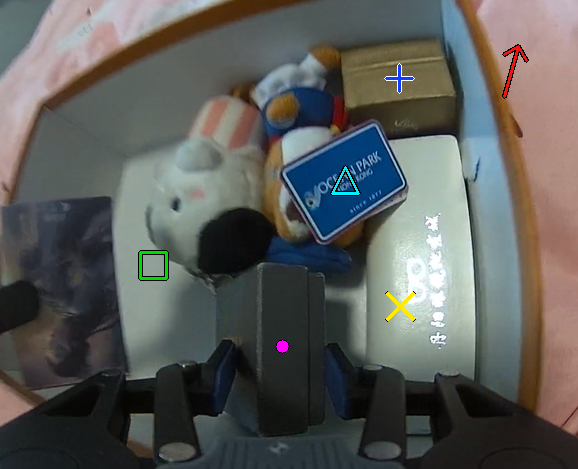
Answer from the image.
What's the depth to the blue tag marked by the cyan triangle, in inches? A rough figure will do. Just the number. 6
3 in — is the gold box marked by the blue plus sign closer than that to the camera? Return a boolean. false
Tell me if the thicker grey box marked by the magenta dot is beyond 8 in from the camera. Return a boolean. false
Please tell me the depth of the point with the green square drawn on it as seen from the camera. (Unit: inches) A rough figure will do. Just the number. 11
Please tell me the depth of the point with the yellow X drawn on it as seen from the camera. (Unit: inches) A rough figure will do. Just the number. 7
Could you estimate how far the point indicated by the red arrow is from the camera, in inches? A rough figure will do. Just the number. 6
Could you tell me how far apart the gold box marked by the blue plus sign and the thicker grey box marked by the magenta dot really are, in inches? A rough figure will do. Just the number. 6
